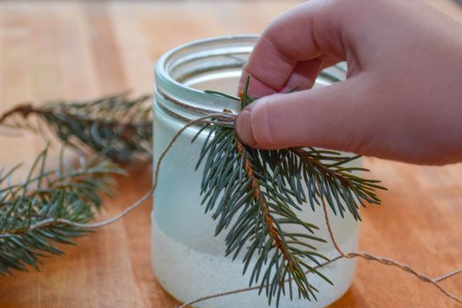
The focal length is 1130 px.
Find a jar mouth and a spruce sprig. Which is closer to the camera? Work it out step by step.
Jar mouth: at (208, 72), depth ≈ 49.3 cm
Spruce sprig: at (276, 203), depth ≈ 44.3 cm
Depths: 44.3 < 49.3
Closer to the camera: spruce sprig
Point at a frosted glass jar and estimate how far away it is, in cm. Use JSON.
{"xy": [182, 200], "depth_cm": 45.9}
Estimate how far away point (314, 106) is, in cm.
38.9
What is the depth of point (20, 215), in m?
0.472
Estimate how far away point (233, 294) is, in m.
0.465
